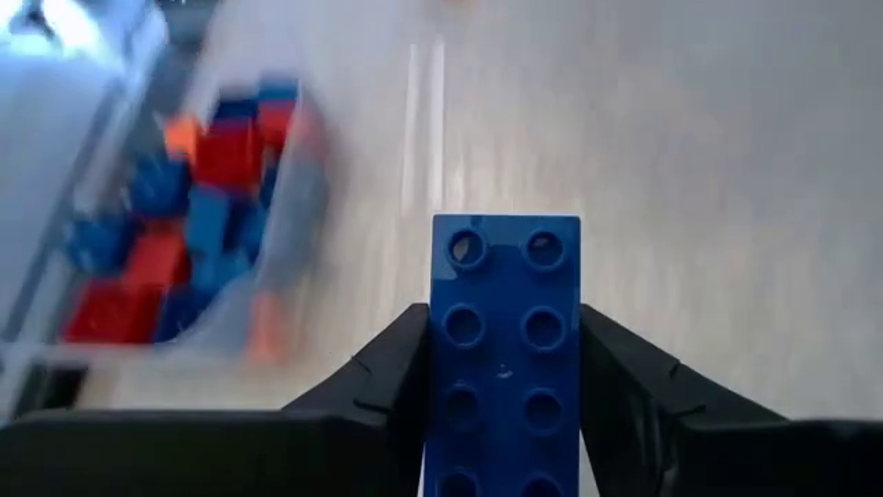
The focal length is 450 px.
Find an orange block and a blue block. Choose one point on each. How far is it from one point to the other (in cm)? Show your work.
Orange block: pixel (182, 129), depth ≈ 27.3 cm
Blue block: pixel (210, 211), depth ≈ 23.0 cm
Gap in the image plane ≈ 6.8 cm
Depth gap = 27.3 − 23.0 = 4.3 cm
Straight-line distance = √(gap in the image plane² + depth gap²) = √(6.8² + 4.3²) = 8.0 cm
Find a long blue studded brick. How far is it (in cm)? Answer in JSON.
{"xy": [504, 414], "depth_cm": 8.9}
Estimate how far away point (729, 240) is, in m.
0.227
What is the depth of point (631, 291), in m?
0.225
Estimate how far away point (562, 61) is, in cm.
29.4
